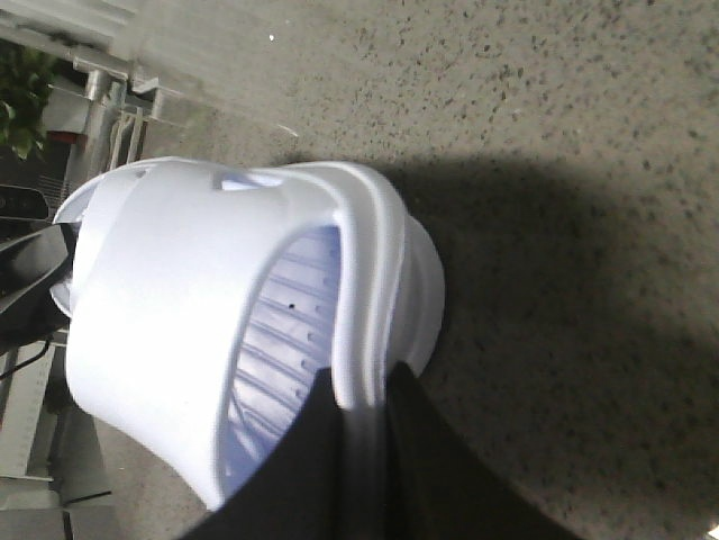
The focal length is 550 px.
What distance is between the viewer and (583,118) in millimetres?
171

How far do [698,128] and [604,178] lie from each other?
1.04 inches

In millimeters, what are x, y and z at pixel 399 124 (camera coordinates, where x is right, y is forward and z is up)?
(16, 254, 62)

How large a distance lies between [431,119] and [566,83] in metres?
0.067

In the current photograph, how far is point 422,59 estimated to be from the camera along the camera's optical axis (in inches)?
9.80

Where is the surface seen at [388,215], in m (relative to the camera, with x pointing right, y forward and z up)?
(0.005, 0.117, 0.009)

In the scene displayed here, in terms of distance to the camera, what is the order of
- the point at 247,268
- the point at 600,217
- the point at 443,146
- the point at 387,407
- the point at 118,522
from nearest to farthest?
the point at 387,407 → the point at 247,268 → the point at 600,217 → the point at 443,146 → the point at 118,522

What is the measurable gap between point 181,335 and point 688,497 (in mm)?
125

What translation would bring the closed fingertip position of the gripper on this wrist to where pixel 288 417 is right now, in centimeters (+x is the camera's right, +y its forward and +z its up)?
(-2.2, 3.9, -1.3)

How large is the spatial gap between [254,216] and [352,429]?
6.4cm

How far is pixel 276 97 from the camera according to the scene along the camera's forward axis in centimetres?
38.9

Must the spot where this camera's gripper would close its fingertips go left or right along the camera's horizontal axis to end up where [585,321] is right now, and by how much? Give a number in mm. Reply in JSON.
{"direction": "right", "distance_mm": 62}

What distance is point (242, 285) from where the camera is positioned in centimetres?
12.8

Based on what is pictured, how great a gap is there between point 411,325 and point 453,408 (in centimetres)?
3.2

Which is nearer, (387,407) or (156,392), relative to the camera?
(387,407)

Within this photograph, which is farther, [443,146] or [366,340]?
[443,146]

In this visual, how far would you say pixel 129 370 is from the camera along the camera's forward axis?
0.491 feet

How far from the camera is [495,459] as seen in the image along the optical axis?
0.564 ft

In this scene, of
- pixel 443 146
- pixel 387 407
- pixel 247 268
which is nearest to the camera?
pixel 387 407

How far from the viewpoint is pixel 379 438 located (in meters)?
0.091

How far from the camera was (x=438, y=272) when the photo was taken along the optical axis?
0.207m

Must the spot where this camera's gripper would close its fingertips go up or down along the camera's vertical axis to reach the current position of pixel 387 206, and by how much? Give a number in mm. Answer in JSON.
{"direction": "up", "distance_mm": 43}

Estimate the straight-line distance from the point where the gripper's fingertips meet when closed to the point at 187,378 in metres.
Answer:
0.047

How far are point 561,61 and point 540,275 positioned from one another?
71 mm

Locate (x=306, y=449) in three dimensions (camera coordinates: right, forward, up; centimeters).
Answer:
(-0.9, 8.2, -2.8)

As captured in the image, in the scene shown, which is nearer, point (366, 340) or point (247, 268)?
point (366, 340)

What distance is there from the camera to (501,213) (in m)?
0.191
